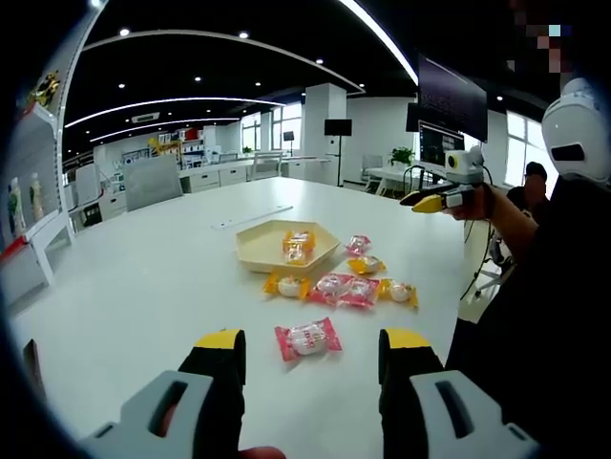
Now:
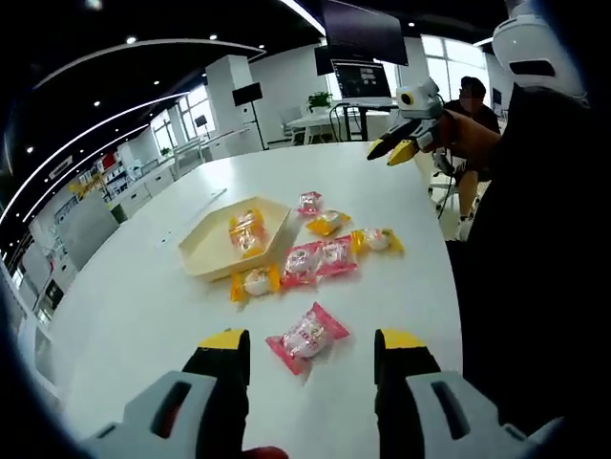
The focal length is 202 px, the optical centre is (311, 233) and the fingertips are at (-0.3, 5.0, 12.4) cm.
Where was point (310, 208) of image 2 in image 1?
[357, 249]
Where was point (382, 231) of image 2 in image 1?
[406, 286]
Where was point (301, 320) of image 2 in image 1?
[310, 324]
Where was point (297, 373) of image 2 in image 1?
[287, 360]
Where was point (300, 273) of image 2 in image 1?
[326, 292]
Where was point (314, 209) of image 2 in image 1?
[359, 251]
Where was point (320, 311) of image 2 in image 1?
[328, 325]
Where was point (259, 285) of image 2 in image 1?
[290, 288]
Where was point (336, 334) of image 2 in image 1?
[332, 345]
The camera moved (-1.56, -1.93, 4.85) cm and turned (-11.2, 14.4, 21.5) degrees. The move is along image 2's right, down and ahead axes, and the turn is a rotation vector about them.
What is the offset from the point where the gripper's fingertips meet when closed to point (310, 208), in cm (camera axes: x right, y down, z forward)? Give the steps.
Match in image 1: (357, 249)
Lens distortion: small
With the camera's turn undone = (357, 249) rotated by (11.2, -14.4, -21.5) degrees = (302, 202)
Disparity in x = 302 − 310 = -8 px, too small to triangulate
Depth ≈ 37.0 cm
Right of the camera ≈ -0.2 cm
Down from the camera ≈ -4.4 cm
From the fingertips = (right, down, depth) − fingertips = (-0.2, -4.4, 37.0) − (-0.3, 5.0, 12.4) = (0.1, -9.4, 24.6) cm
Is that point where the fingertips would close? no
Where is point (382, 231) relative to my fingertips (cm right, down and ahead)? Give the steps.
Match in image 1: (406, 286)
Lens distortion: too large to triangulate
Depth ≈ 26.7 cm
Right of the camera ≈ 9.7 cm
Down from the camera ≈ -0.2 cm
From the fingertips = (right, down, depth) − fingertips = (9.7, -0.2, 26.7) − (-0.3, 5.0, 12.4) = (10.0, -5.2, 14.3) cm
Is that point where the fingertips would close? no
